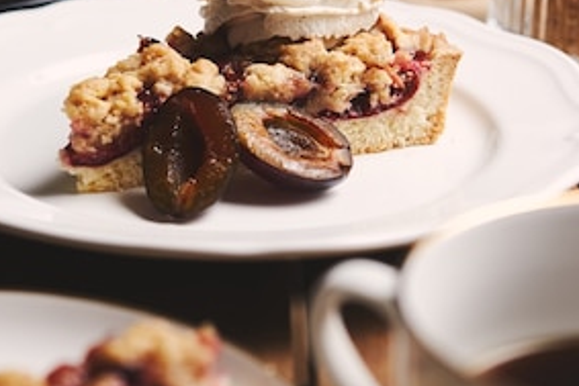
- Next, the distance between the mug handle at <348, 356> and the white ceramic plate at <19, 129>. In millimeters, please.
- around 212 mm
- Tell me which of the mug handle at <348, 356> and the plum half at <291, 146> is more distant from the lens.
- the plum half
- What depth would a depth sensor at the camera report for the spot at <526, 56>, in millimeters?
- around 695 mm
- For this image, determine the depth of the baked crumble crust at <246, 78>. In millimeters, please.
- around 668 mm
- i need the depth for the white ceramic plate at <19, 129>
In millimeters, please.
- around 669 mm
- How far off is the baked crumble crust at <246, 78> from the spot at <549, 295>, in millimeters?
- around 186 mm
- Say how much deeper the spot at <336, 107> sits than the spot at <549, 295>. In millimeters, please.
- around 176 mm
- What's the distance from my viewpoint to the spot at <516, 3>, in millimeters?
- around 753 mm
